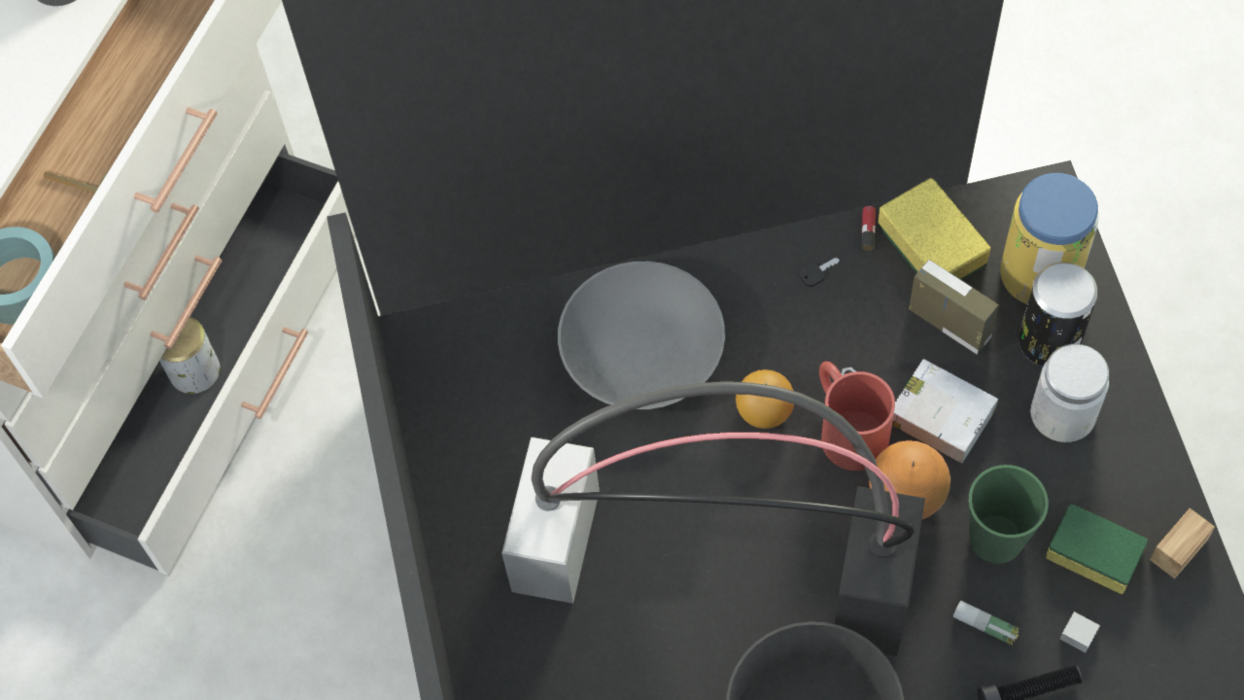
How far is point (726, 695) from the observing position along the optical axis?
81.18 inches

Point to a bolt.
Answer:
[1032,685]

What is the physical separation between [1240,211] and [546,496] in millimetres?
1456

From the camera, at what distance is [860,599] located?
195.1 cm

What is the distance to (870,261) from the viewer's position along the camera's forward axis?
7.489ft

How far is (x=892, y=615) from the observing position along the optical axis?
197.2 cm

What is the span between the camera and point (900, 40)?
2.51m

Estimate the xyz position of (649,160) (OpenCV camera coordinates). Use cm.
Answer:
(3.5, -24.1, 261.8)

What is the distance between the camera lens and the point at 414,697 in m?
2.75

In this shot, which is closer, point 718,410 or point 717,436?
point 717,436

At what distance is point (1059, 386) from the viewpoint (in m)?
2.09

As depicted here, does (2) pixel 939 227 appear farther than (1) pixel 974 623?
Yes

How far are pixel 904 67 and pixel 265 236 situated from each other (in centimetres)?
104.1

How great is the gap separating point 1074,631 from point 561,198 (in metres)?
0.93

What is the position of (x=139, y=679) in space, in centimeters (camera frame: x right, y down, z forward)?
(-65.4, 44.6, 278.4)

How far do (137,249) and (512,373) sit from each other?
0.68 metres

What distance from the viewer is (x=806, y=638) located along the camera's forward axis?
202.4 centimetres
